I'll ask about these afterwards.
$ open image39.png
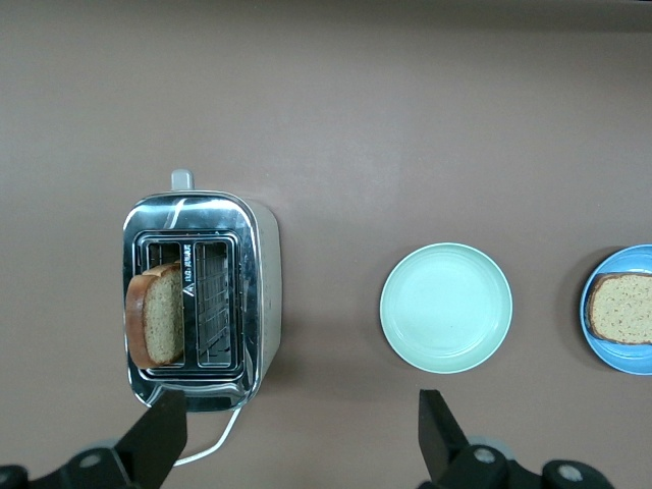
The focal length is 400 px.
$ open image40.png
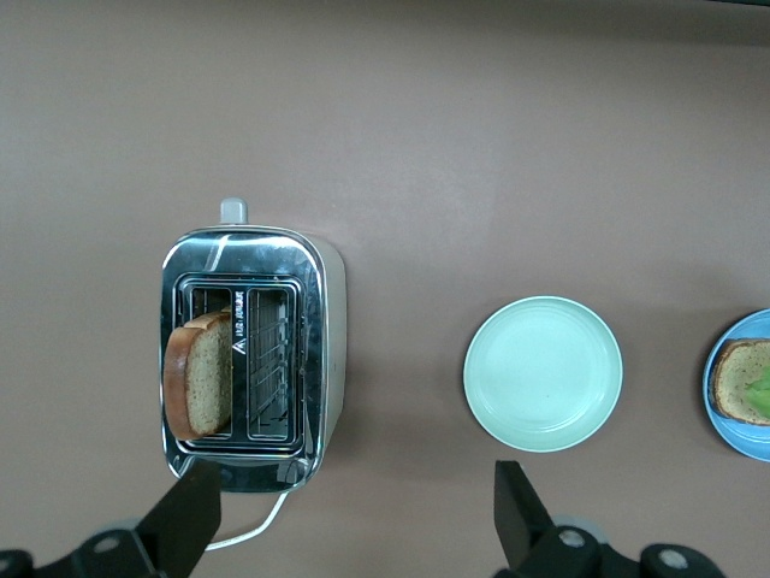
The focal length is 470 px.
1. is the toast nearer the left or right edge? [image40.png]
Left.
